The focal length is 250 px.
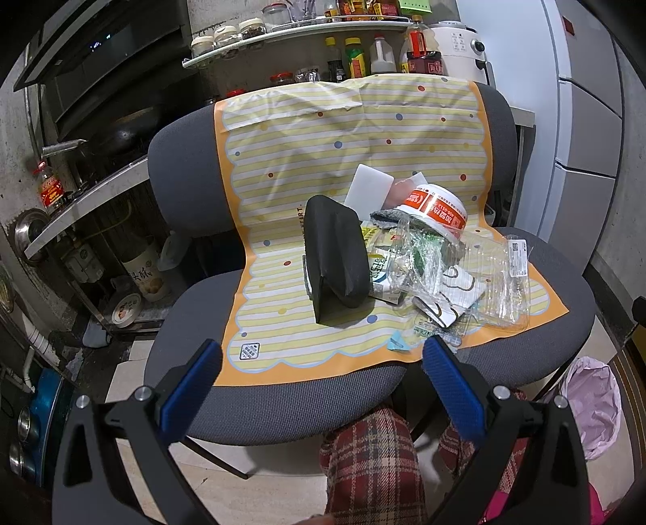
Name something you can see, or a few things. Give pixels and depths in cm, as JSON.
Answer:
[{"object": "black pouch", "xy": [337, 258], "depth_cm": 31.8}, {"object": "grey chair", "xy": [181, 315], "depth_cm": 42.4}, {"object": "striped mat", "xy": [282, 170], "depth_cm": 45.2}]

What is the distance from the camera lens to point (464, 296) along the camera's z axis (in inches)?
12.83

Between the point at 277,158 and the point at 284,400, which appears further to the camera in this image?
the point at 277,158

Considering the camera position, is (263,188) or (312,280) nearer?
(312,280)

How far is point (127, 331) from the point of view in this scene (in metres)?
0.96

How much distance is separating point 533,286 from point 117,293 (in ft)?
5.94

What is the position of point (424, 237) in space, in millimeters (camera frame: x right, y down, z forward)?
(158, -55, 362)

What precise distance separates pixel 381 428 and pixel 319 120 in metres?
0.51

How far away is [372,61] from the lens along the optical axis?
0.60m

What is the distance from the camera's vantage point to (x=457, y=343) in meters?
0.28

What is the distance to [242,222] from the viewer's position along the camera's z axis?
50.3 cm

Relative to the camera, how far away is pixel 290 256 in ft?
1.74

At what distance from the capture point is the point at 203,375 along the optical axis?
0.09 m

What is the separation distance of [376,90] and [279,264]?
412 millimetres

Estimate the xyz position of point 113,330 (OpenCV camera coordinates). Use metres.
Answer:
(-1.110, 0.308, 0.945)

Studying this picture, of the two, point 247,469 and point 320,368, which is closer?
point 320,368

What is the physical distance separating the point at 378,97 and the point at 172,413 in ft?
1.73

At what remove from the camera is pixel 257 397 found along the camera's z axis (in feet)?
0.93
